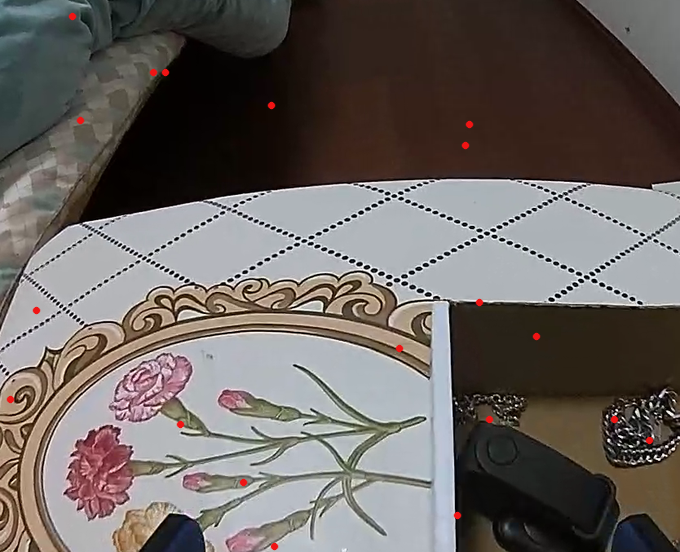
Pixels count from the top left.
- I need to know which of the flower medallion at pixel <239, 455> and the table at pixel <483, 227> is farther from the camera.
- The table
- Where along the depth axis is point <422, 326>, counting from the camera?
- 24.8cm
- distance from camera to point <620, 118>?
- 112.2cm
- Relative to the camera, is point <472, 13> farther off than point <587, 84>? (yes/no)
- Yes
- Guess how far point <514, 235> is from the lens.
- 28.2cm
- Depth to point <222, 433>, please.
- 22.4cm
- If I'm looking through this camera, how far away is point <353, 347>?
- 24.6cm
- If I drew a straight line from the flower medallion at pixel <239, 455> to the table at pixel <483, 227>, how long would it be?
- 18.7cm
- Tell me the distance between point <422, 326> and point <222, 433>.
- 11.1cm
